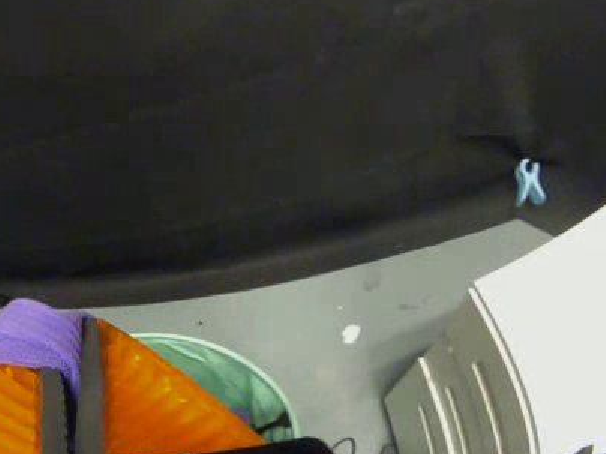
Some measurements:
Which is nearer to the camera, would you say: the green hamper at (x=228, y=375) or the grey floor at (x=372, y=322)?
The green hamper.

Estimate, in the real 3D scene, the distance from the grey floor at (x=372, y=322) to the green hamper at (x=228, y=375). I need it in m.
About 0.623 m.

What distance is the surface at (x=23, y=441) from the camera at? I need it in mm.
About 79 mm.

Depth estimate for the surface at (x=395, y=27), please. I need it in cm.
About 78.4 cm.

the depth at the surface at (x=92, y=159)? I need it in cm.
About 77.9 cm.

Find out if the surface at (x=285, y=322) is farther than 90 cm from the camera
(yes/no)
Yes.

